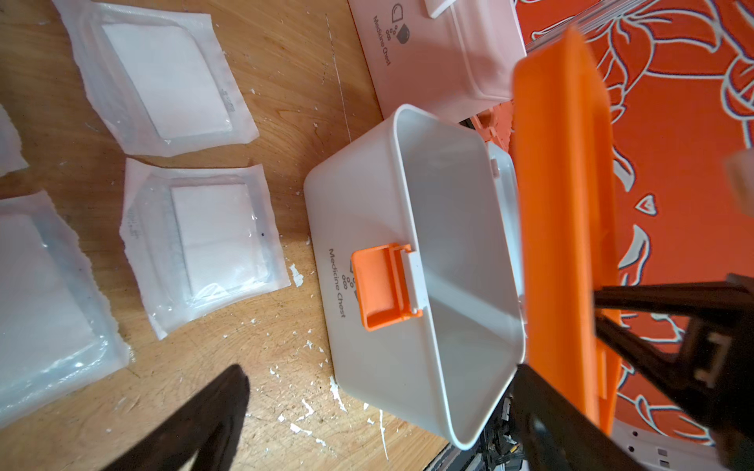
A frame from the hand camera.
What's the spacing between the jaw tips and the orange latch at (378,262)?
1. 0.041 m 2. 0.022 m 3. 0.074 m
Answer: 3
